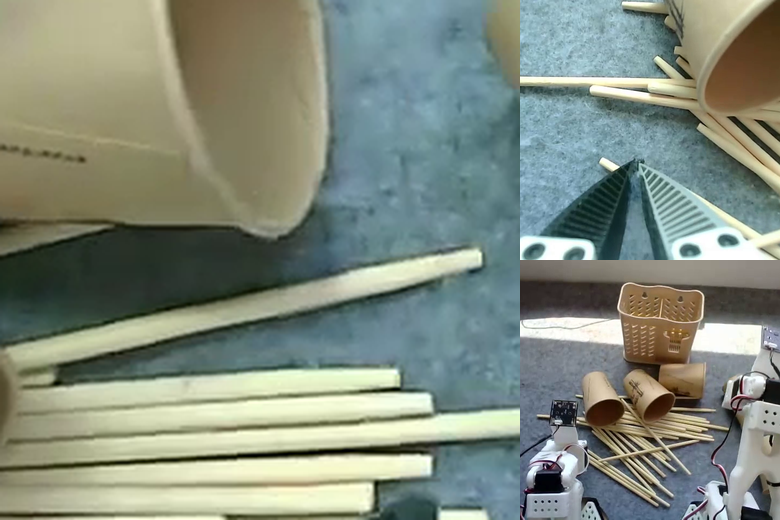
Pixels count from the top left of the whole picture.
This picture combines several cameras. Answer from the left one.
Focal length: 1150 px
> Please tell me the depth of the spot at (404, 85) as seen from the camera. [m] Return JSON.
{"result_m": 0.244}
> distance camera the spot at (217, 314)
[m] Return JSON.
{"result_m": 0.248}
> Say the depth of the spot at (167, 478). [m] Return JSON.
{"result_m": 0.250}
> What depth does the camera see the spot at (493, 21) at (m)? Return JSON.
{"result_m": 0.201}
